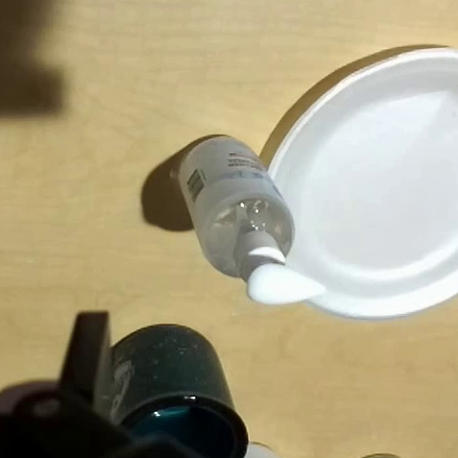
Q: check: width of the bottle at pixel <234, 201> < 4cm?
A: no
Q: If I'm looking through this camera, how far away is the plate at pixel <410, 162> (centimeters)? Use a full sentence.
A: The camera sees the plate at pixel <410, 162> at a depth of 52.0cm.
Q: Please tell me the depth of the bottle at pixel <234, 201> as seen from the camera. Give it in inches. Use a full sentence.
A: From where the picture was taken, the bottle at pixel <234, 201> is about 16.1in away.
